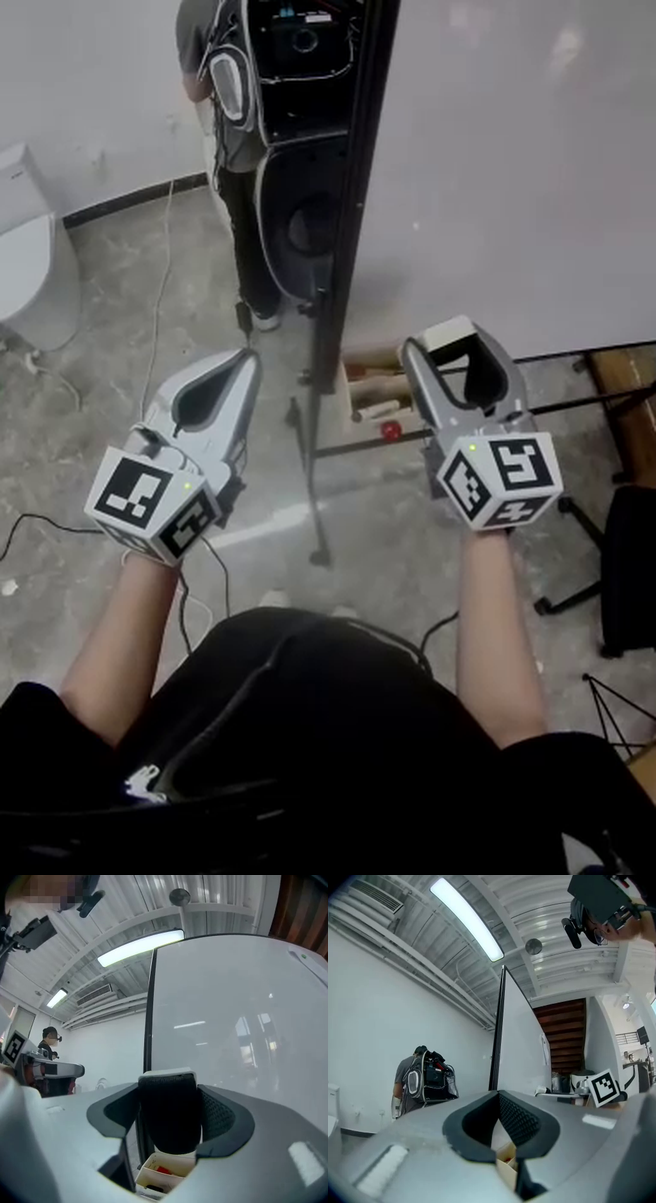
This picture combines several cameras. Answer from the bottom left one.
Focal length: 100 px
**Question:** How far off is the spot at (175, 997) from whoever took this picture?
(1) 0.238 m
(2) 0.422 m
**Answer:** 1

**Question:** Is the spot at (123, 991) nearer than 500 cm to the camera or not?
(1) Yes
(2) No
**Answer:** 1

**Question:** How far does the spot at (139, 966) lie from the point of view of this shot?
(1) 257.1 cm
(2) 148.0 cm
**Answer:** 2

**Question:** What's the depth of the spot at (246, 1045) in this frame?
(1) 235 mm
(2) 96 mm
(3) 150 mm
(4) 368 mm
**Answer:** 3

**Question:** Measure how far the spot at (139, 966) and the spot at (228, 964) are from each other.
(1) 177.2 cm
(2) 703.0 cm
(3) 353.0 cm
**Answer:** 1

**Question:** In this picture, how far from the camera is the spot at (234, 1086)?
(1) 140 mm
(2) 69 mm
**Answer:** 1

